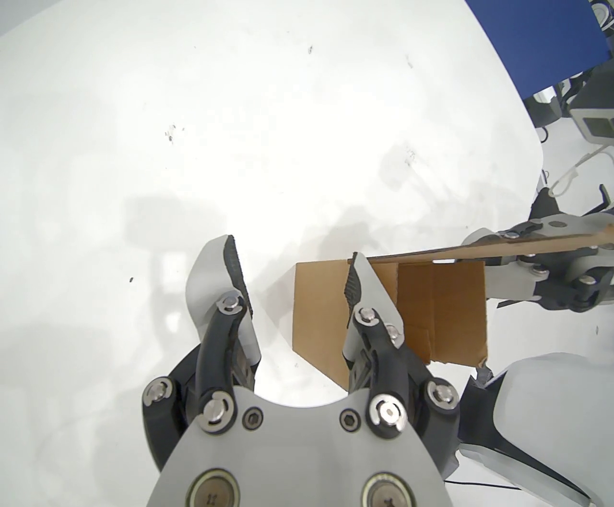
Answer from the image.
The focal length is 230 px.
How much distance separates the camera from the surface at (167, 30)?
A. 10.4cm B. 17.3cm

B

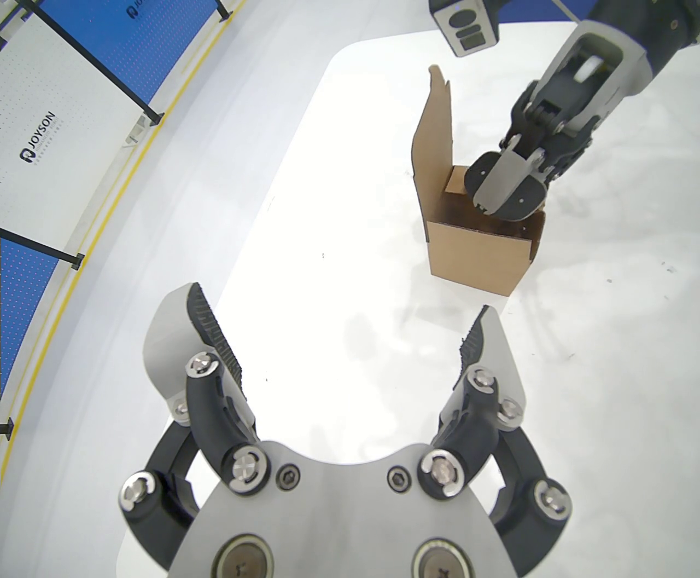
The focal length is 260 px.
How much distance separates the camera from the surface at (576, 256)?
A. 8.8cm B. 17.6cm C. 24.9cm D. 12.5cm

C

